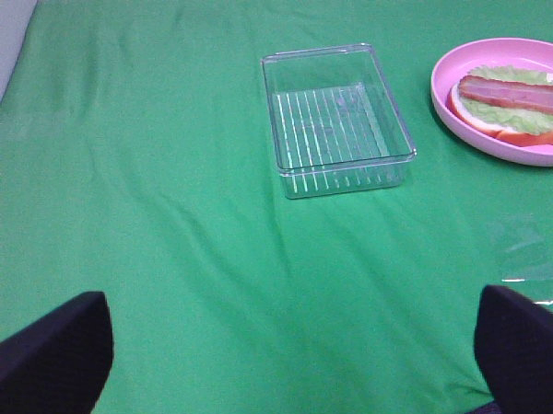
**Relative to my fingertips, how far to the side is the lettuce at [529, 121]?
[A] 25.2 centimeters to the left
[B] 25.2 centimeters to the right**
B

**What's the forward offset of the lettuce at [529, 121] from the fingertips along the tool axis?
[A] 61.7 centimeters
[B] 37.2 centimeters**
B

